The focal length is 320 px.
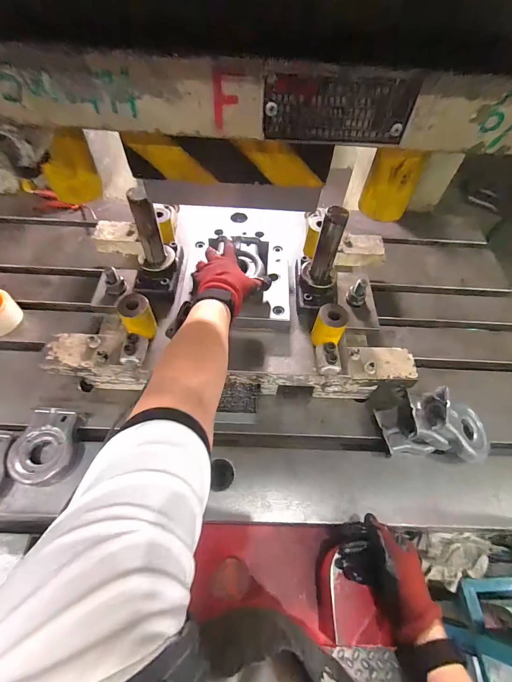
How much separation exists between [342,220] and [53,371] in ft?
1.810

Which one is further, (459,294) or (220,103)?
(459,294)

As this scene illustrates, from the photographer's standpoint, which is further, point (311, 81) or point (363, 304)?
point (363, 304)

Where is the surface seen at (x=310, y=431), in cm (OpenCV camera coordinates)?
(10.1, 16.6, 59.4)

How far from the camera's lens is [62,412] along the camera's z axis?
1.877ft

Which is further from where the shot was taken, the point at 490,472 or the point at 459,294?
the point at 459,294

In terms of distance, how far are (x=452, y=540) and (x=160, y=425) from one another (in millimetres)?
776

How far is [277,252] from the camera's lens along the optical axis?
0.672m

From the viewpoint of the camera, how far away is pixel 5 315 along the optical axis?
0.689 meters

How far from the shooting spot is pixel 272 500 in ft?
1.804

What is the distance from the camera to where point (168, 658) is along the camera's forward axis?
0.505 feet

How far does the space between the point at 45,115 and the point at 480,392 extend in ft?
2.649

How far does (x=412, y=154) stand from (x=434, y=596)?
1045 millimetres

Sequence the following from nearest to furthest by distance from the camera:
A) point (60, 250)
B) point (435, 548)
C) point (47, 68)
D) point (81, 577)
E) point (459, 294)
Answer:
point (81, 577) → point (47, 68) → point (435, 548) → point (459, 294) → point (60, 250)

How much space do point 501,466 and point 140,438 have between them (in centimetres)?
64.2

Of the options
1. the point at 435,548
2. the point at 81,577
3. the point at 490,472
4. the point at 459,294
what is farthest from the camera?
the point at 459,294

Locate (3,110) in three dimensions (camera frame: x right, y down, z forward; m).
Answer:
(-0.176, -0.161, 0.226)

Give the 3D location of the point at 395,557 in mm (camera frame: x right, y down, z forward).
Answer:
(183, 285, 425)

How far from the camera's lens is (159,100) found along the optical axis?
21.6 cm

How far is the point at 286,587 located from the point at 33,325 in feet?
2.408

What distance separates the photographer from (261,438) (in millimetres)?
575

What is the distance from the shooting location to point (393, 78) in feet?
0.666

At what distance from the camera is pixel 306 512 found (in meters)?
0.547
